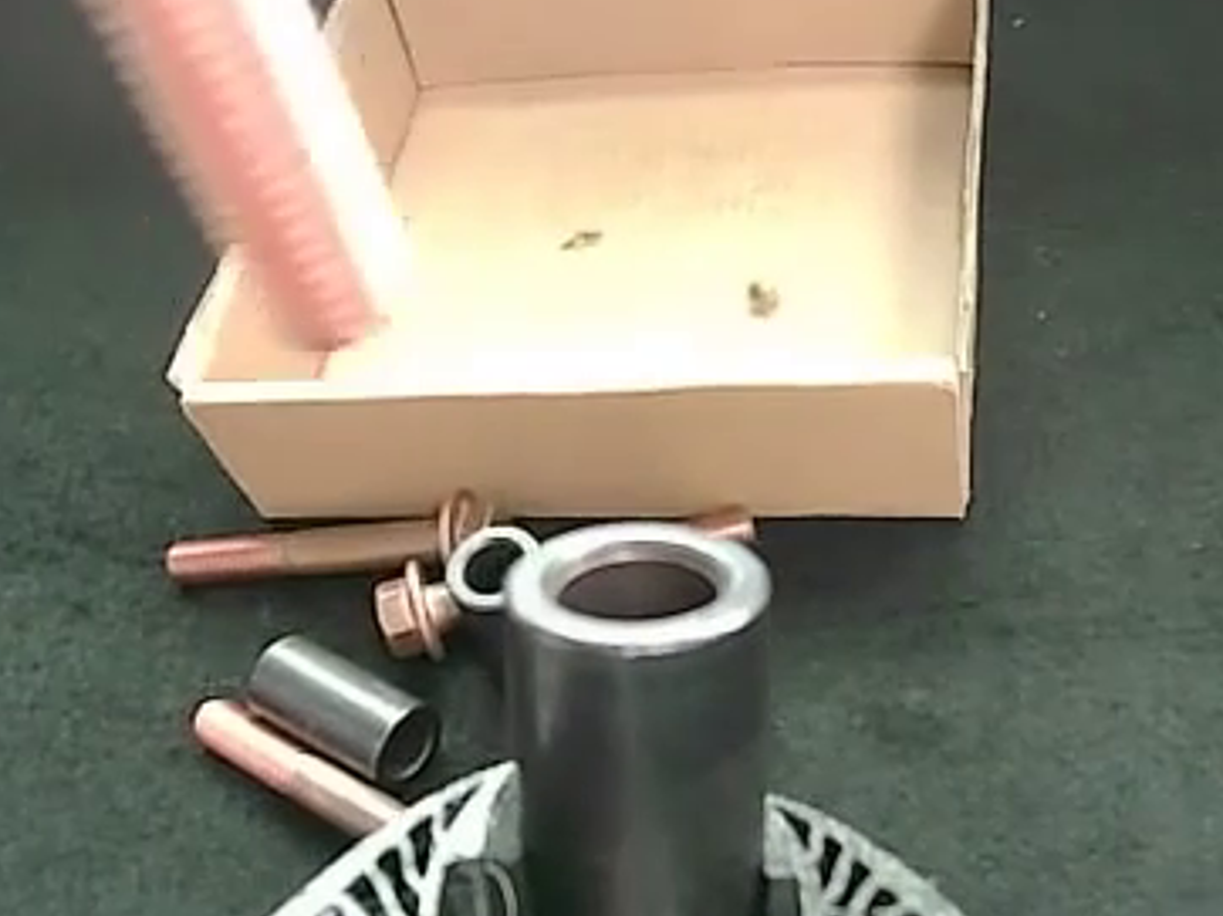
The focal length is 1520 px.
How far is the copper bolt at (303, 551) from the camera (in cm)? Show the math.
Physical span ≈ 7.0 cm
Endpoints: (171, 575), (490, 518)
Span in pixels = √((490 − 171)² + (575 − 518)²) = 324 px
Distance = focal length × physical span / span in pixels = 1520 × 7.0 / 324 = 32.8 cm
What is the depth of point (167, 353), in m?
0.369
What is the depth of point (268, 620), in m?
0.316
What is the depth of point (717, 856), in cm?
12.0
